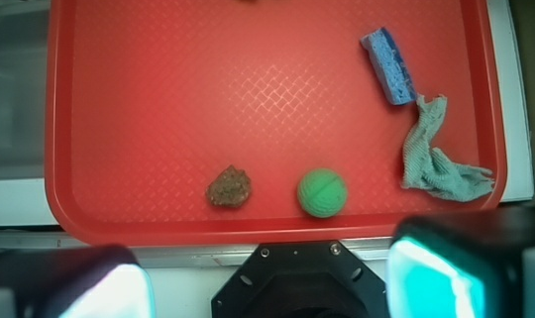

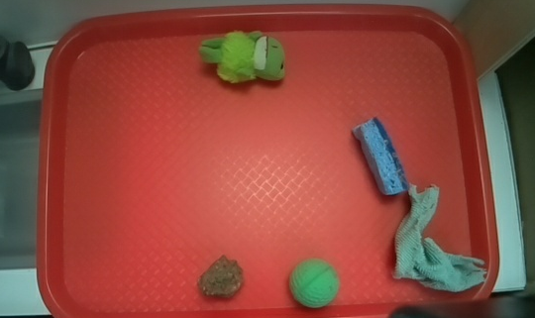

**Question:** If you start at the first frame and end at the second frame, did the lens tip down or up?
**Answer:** Up.

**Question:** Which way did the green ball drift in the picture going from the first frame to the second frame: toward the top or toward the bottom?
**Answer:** Toward the bottom.

